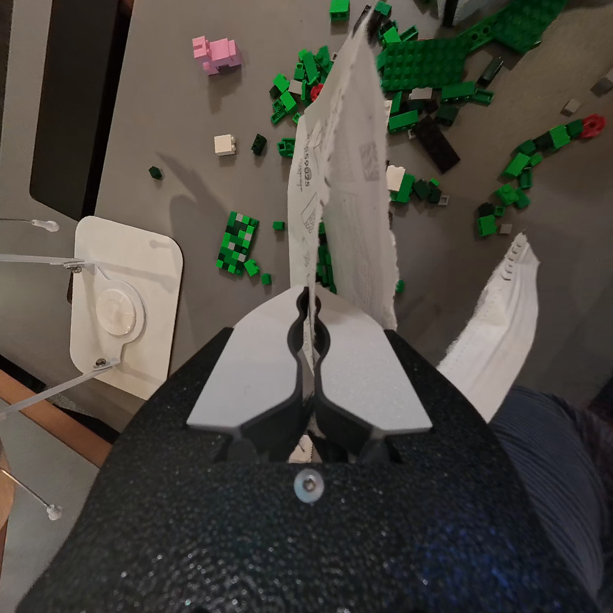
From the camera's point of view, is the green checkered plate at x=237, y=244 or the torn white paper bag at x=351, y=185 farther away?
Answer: green checkered plate
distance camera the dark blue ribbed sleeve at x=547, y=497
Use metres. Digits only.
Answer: 0.155
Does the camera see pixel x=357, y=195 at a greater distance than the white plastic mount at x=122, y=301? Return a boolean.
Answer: False
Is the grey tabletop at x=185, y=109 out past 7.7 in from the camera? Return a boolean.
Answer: True
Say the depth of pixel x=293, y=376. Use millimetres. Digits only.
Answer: 77
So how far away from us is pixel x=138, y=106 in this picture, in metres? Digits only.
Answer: 0.297
